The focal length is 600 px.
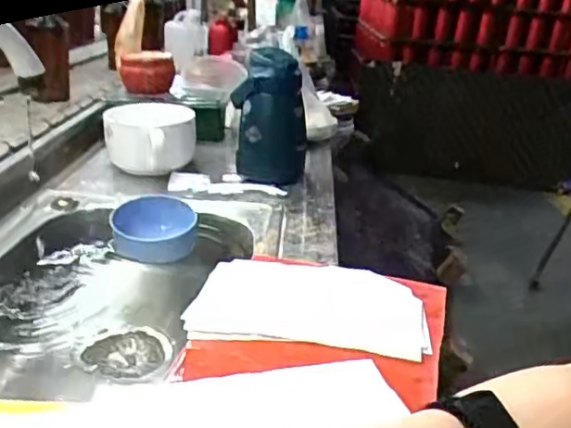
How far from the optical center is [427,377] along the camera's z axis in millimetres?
499

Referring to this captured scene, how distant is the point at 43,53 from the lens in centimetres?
118.6

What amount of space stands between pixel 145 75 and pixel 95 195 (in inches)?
14.06

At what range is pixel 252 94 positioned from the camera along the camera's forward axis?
894 millimetres

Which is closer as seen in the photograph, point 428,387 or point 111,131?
point 428,387

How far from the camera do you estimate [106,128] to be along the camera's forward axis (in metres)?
0.955

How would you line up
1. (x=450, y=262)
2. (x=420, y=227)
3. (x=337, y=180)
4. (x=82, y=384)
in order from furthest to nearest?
(x=420, y=227), (x=450, y=262), (x=337, y=180), (x=82, y=384)

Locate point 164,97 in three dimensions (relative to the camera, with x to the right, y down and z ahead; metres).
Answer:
(-0.242, -0.233, 1.196)

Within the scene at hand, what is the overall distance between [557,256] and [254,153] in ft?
6.528

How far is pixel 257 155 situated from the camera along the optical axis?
0.932 m

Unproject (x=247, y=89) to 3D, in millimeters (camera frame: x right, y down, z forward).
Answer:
(-56, -187, 897)

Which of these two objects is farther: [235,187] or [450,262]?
[450,262]

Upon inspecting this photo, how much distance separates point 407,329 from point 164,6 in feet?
5.010

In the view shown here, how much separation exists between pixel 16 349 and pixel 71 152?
0.462 meters

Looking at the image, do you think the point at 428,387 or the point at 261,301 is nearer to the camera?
the point at 428,387

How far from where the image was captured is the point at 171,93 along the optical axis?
4.029 ft

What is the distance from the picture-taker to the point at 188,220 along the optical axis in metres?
0.810

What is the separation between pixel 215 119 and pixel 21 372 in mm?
627

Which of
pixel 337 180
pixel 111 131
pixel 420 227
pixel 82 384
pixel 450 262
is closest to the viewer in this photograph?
pixel 82 384

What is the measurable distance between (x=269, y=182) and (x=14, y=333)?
460 millimetres

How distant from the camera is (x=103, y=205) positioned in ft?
2.802

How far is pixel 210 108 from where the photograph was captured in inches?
41.43

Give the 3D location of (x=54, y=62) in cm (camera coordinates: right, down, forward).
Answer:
(-46.2, -30.3, 119.3)
